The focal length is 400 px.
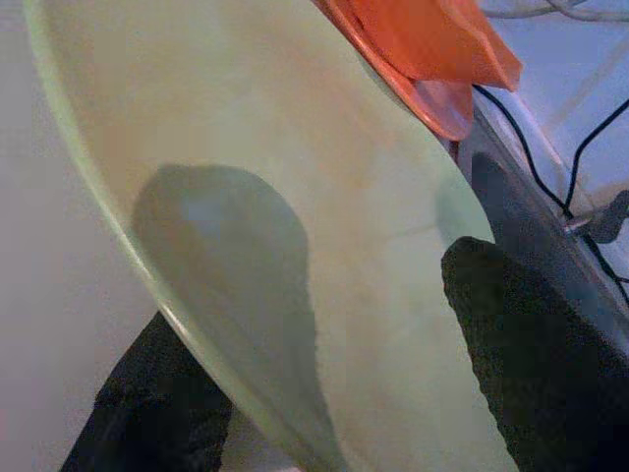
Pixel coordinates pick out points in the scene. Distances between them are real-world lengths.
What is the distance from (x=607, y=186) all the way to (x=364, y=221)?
520mm

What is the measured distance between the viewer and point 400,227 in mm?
184

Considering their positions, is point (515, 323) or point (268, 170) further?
point (268, 170)

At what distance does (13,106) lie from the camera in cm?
9.6

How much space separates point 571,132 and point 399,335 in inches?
19.74

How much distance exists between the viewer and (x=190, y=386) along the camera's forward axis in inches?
2.60

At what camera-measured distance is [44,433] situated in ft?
0.251

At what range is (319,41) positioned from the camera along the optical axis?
0.193m

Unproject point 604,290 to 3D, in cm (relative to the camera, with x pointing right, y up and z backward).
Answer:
(42.3, -7.9, -59.1)

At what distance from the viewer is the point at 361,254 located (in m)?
0.142

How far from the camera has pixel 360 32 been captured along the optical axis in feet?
0.749

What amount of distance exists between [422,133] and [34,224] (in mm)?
198

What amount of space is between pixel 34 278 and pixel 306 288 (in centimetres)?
6.3

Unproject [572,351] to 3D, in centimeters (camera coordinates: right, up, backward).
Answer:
(4.0, -1.8, -6.3)

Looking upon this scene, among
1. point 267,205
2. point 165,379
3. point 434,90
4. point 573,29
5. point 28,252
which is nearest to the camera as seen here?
point 165,379

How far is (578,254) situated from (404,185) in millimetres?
474

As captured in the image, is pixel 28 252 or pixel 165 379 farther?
pixel 28 252

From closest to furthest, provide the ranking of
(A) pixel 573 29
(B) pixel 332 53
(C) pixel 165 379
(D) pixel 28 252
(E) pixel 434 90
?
(C) pixel 165 379
(D) pixel 28 252
(B) pixel 332 53
(E) pixel 434 90
(A) pixel 573 29

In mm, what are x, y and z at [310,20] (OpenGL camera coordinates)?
(-5, 102, -186)

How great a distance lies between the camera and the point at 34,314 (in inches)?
3.27

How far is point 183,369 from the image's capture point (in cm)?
6.5

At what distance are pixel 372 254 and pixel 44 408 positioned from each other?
0.106 m
